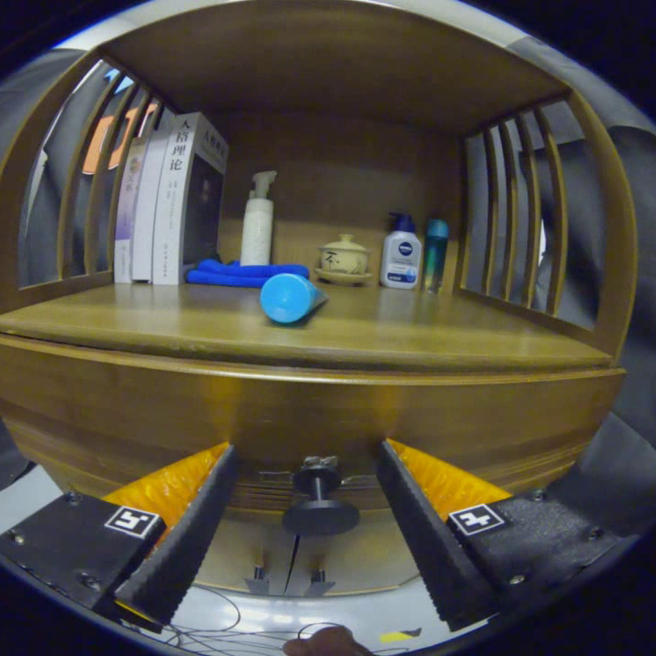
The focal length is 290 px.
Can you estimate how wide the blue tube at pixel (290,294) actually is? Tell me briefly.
roughly 32 millimeters

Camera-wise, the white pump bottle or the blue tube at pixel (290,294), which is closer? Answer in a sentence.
The nearer one is the blue tube.

